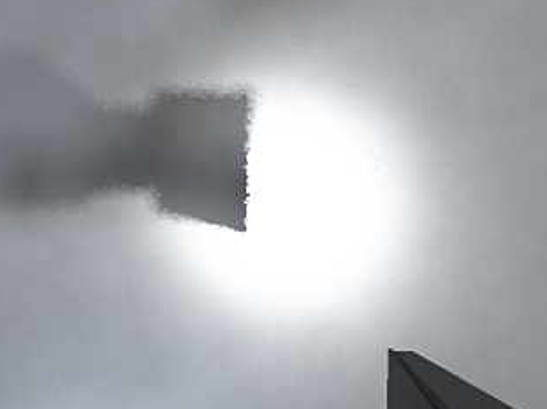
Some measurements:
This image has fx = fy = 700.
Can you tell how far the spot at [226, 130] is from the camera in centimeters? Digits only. 21.2
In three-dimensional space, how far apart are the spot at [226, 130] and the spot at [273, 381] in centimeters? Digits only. 8.1
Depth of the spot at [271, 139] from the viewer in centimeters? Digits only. 21.5
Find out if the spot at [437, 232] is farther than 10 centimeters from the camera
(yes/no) Yes.
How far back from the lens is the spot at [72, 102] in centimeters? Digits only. 20.3
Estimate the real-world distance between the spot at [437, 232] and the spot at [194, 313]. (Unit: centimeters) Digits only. 8.0
